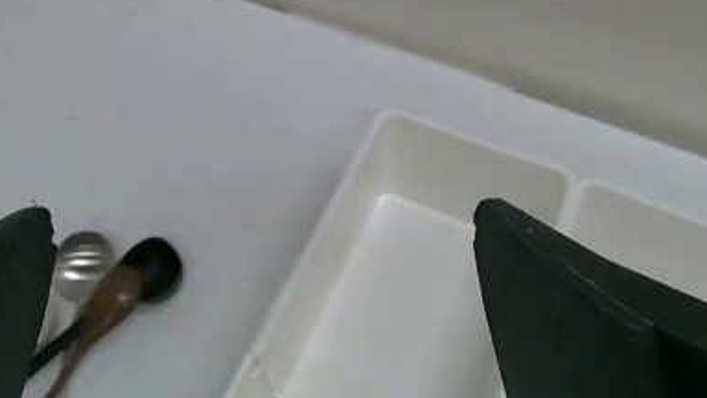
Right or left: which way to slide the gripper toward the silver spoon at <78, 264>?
Left, judging by the image.
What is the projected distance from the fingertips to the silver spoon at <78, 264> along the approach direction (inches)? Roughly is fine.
7 in in the pointing direction.
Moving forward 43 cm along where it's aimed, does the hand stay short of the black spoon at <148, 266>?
No.
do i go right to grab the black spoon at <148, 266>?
No.
